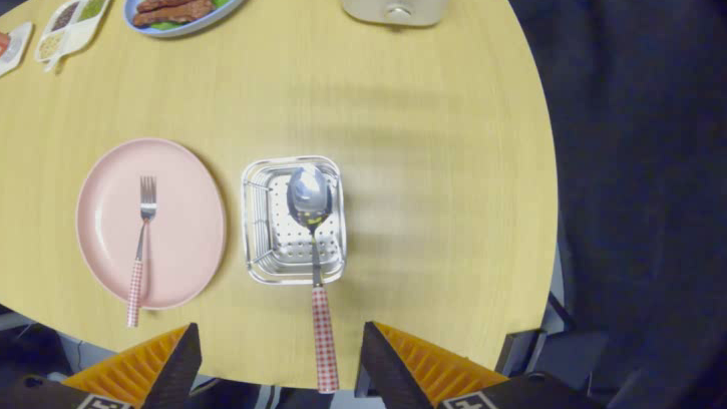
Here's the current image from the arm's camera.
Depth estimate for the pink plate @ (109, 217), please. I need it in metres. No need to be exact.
0.30 m

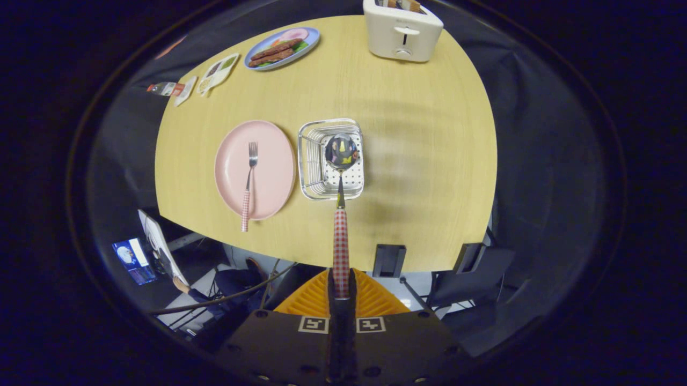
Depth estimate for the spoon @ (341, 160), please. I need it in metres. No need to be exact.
0.19 m

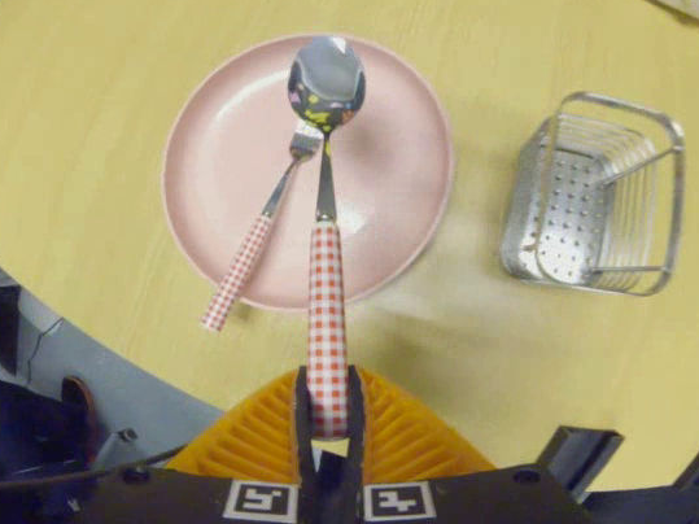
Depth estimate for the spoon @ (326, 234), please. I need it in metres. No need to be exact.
0.17 m

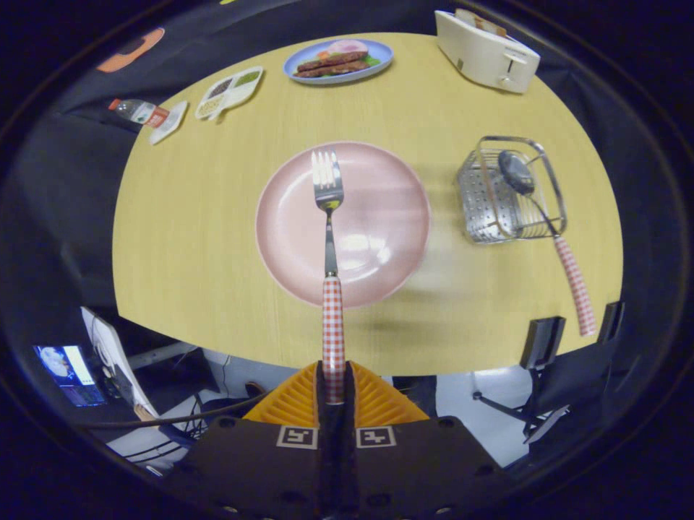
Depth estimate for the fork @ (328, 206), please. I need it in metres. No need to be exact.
0.18 m

